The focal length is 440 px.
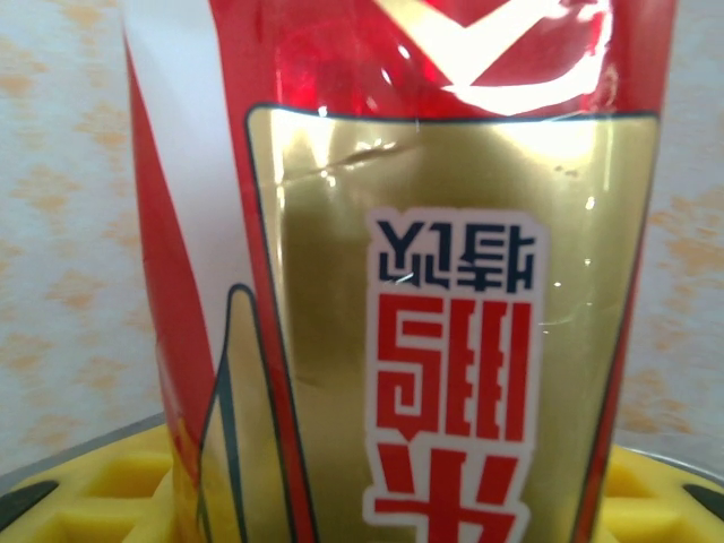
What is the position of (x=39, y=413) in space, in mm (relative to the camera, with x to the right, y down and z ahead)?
(-413, 184, 552)

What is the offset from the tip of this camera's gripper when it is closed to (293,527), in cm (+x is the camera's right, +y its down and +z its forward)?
(-1.0, -0.2, -3.7)

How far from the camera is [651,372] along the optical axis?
281 millimetres

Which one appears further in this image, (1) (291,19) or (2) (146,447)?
(2) (146,447)

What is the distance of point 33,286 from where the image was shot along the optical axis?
500 mm

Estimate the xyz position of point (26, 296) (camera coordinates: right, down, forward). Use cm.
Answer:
(-38.8, 3.3, 50.0)

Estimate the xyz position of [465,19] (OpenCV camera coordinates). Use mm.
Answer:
(12, -29, 51)

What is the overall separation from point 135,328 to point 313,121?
0.62 m

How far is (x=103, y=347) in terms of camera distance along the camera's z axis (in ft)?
1.87

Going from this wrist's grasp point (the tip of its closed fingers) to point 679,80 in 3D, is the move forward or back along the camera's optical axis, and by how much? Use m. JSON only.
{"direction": "forward", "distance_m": 0.136}

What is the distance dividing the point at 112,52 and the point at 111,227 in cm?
19.4

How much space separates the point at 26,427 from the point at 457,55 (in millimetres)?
700

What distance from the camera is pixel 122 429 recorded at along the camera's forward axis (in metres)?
0.62

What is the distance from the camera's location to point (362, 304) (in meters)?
0.05

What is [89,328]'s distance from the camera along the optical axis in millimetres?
552

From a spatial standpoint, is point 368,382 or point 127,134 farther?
point 127,134

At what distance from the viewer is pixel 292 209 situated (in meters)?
0.05

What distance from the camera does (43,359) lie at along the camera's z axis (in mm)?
533

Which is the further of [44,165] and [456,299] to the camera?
[44,165]

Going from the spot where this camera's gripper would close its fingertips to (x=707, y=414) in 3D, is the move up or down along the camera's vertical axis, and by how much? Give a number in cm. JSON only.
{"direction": "down", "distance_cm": 5.2}

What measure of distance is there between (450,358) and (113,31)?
0.55 metres

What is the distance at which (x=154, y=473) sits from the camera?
0.07 m

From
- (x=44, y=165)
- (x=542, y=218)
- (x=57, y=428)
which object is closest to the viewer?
(x=542, y=218)

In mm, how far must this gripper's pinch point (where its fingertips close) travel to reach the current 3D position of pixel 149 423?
652

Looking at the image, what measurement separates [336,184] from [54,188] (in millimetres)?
549

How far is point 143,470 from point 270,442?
0.03 meters

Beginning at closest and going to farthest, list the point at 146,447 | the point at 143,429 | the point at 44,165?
the point at 146,447 → the point at 44,165 → the point at 143,429
